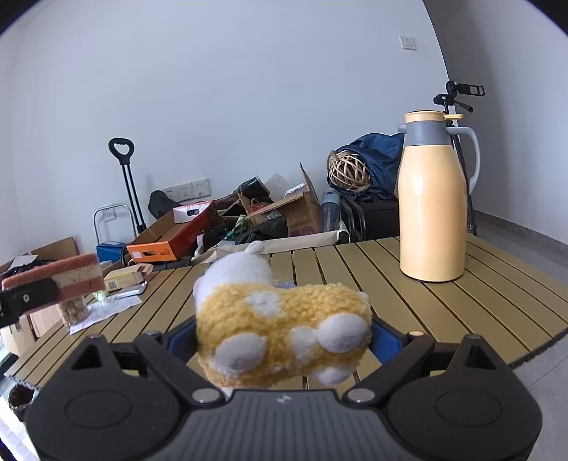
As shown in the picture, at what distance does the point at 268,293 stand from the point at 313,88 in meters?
1.290

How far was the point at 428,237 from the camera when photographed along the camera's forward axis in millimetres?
423

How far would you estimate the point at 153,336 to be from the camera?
8.8 centimetres

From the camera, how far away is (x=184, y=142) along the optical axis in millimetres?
1170

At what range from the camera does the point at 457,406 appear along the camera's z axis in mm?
45

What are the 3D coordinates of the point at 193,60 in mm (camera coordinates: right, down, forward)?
(-477, -1006, 1023)

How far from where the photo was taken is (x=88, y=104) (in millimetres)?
1039

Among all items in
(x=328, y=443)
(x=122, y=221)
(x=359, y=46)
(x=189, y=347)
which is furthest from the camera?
(x=122, y=221)

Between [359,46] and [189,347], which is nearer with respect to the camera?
[189,347]

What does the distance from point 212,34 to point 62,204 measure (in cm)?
135.6

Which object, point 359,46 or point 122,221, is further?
point 122,221

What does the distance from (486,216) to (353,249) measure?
2.289 m

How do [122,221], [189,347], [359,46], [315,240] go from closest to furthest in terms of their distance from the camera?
1. [189,347]
2. [315,240]
3. [359,46]
4. [122,221]

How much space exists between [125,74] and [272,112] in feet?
2.950

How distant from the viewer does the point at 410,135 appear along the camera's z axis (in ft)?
1.346

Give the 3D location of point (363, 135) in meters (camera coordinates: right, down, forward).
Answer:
(0.382, -0.592, 1.165)

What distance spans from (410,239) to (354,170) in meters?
0.705

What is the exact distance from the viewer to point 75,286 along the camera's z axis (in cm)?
15.3

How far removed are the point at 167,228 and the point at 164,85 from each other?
773 millimetres

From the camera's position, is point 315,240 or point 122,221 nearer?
point 315,240

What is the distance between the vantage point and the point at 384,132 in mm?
1157

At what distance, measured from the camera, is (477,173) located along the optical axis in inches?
14.44

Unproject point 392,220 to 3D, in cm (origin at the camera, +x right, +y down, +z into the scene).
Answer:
(38.7, -12.8, 90.5)
